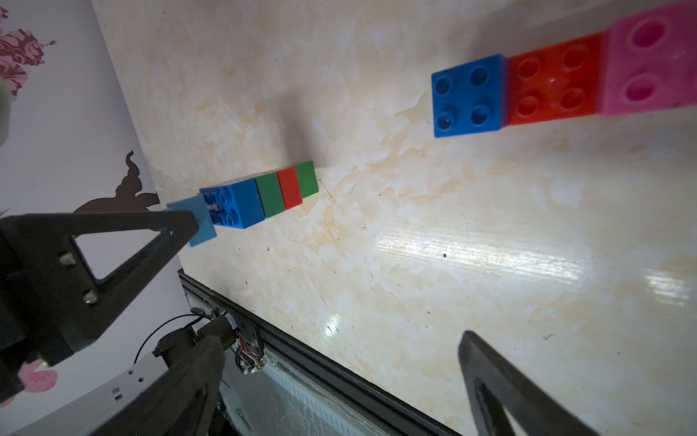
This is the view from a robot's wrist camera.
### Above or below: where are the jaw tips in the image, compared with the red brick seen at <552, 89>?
Below.

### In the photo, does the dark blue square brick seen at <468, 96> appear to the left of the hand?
Nope.

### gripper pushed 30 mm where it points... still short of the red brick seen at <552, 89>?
Yep.

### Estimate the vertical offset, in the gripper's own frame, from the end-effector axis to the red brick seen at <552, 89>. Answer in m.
0.084 m up.

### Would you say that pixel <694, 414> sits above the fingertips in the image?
Nope.

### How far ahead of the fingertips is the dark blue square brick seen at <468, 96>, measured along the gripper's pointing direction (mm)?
69 mm.

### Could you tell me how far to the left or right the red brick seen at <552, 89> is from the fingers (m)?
0.099 m right.

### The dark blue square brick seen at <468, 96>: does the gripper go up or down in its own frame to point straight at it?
Up.

